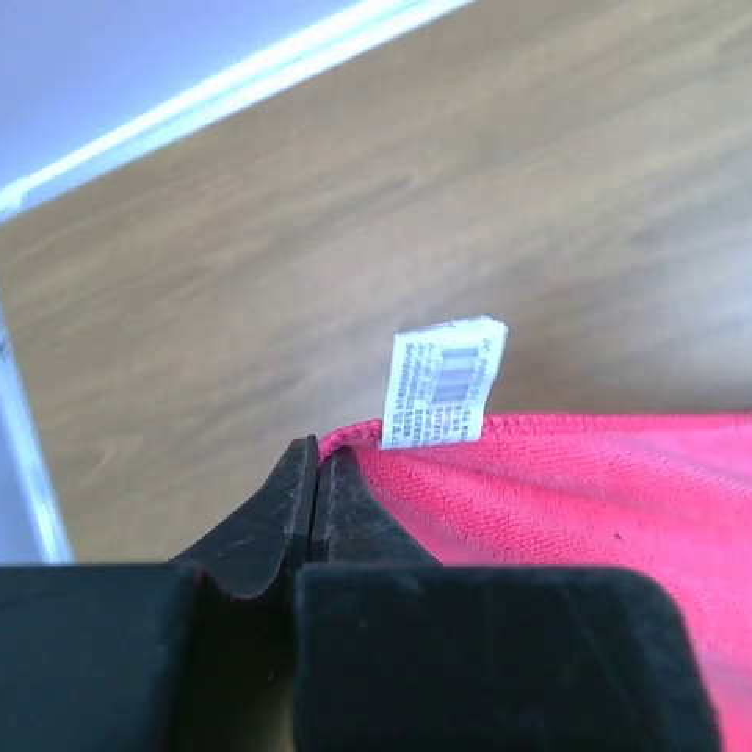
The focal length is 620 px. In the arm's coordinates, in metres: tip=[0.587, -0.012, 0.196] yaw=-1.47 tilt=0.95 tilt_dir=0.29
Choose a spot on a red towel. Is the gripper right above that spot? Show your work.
Red towel: at (721, 505)
Going straight down, the gripper lands at: (422, 428)
Error right in the picture: about 0.132 m
Error up in the picture: about -0.032 m
Picture right, in the arm's axes = (cos(yaw), sin(yaw)) = (cos(-1.47), sin(-1.47)) = (0.101, -0.995)
Picture up, in the arm's axes = (-sin(yaw), cos(yaw)) = (0.995, 0.101)
Move = error right * picture right + error up * picture up = 0.132 * (0.101, -0.995) + (-0.032) * (0.995, 0.101) = (-0.019, -0.135) m
New position = tip + move = (0.587, -0.012) + (-0.019, -0.135) = (0.568, -0.147) m
Length of the move = sqrt((-0.019)^2 + (-0.135)^2) = 0.136 m
Lined up (within 0.02 m)? 0.136 >= 0.02, so no
